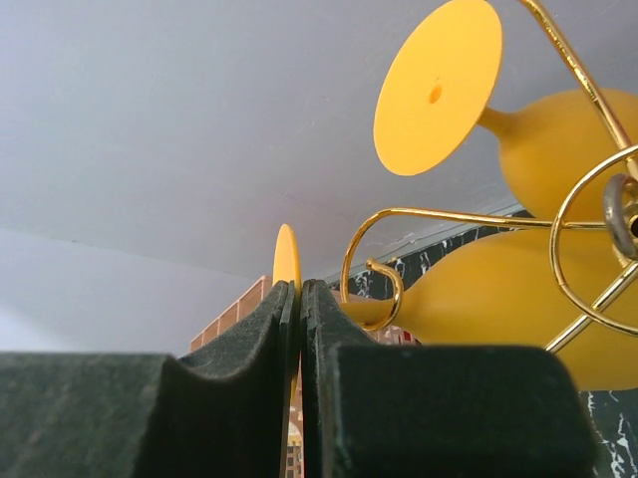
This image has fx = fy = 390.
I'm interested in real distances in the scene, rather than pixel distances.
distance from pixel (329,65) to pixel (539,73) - 19 cm
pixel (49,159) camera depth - 55 cm
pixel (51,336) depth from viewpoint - 74 cm
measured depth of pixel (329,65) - 37 cm
